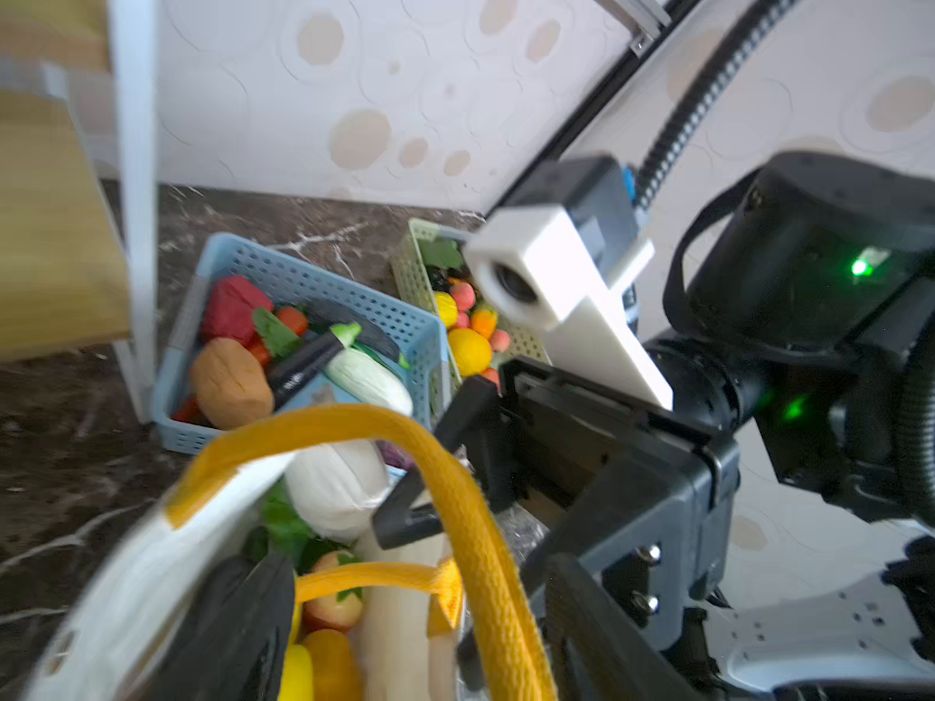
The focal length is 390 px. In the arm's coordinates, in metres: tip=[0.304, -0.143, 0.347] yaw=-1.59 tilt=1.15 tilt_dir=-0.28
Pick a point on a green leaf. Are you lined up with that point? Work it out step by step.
Green leaf: pixel (281, 342)
Spot straight below the gripper: (214, 631)
Offset right in the image ≈ -0.003 m
Offset up in the image ≈ 0.252 m
Image right, in the arm's axes = (cos(yaw), sin(yaw)) = (cos(-1.59), sin(-1.59)) = (-0.019, -1.000)
Image up, in the arm's axes = (-sin(yaw), cos(yaw)) = (1.000, -0.019)
Move = offset right × image right + offset up × image up = -0.003 × (-0.019, -1.000) + 0.252 × (1.000, -0.019) = (0.252, -0.002) m
Target = tip + move = (0.304, -0.143) + (0.252, -0.002) = (0.556, -0.145) m
Length of the move = √(0.252² + (-0.002)²) = 0.252 m
Lined up (within 0.02 m)? 0.252 ≥ 0.02, so no
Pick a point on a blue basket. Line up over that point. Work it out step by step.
Blue basket: pixel (285, 278)
Spot straight below the gripper: (214, 631)
Offset right in the image ≈ -0.016 m (measured in the arm's xy plane; from this camera angle, the point appears right of the landing spot)
Offset up in the image ≈ 0.328 m
Image right, in the arm's axes = (cos(yaw), sin(yaw)) = (cos(-1.59), sin(-1.59)) = (-0.019, -1.000)
Image up, in the arm's axes = (-sin(yaw), cos(yaw)) = (1.000, -0.019)
Move = offset right × image right + offset up × image up = -0.016 × (-0.019, -1.000) + 0.328 × (1.000, -0.019) = (0.328, 0.010) m
Target = tip + move = (0.304, -0.143) + (0.328, 0.010) = (0.632, -0.133) m
Length of the move = √(0.328² + 0.010²) = 0.328 m
Lined up to begin with (within 0.02 m)? 0.328 ≥ 0.02, so no
